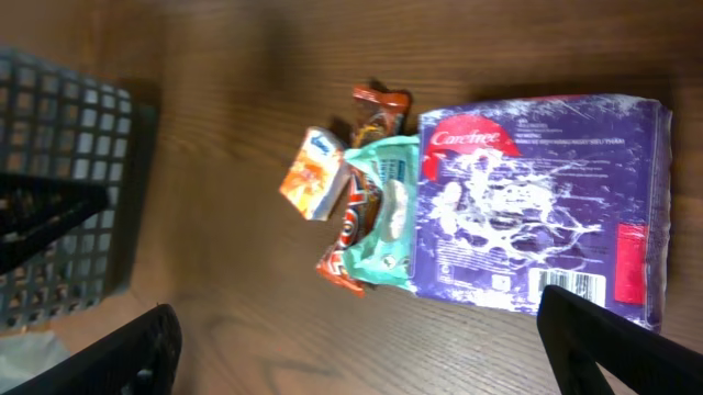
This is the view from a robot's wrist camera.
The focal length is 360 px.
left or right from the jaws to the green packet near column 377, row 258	Right
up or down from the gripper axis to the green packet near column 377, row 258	Down
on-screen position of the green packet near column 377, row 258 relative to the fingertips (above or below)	Above
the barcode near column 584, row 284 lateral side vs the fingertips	Right
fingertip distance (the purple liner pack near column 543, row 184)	6 inches
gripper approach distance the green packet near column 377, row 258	6 inches
